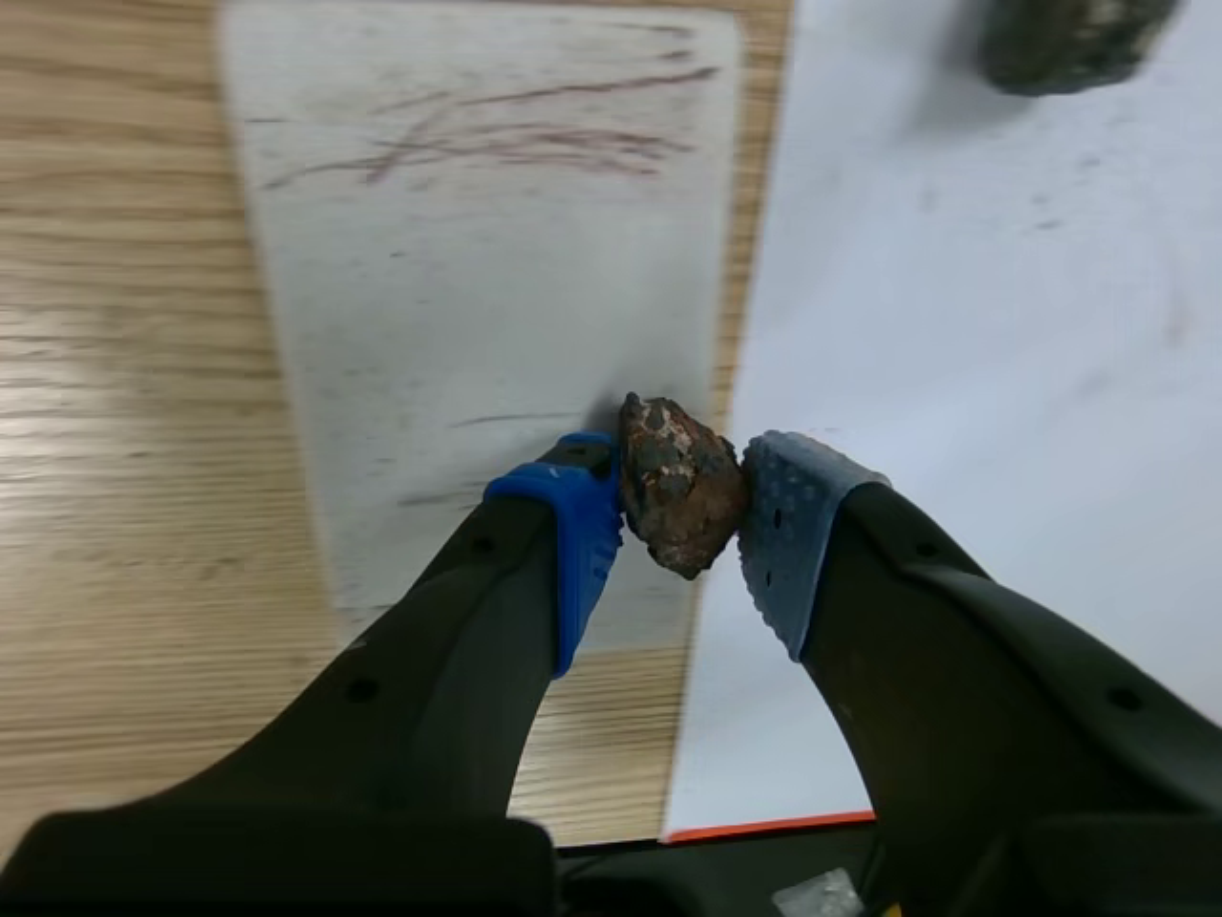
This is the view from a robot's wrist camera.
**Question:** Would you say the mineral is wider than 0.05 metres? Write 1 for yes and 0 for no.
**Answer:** 0

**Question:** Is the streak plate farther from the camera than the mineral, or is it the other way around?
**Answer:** mineral

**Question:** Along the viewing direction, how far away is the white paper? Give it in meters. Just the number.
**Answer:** 0.126

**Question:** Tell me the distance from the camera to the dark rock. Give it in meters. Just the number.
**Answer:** 0.087

